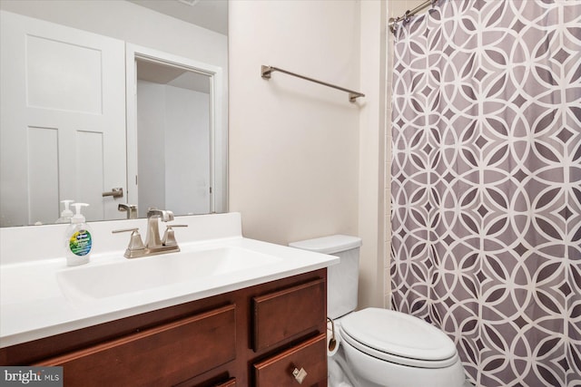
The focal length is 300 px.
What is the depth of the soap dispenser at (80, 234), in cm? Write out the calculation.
Opposite edges: (79, 202), (78, 265)
Physical span ≈ 17.1 cm
Span in the image = √((79 − 78)² + (265 − 202)²) = 63 px
Distance = focal length × physical span / span in the image = 300 × 17.1 / 63 = 81.4 cm
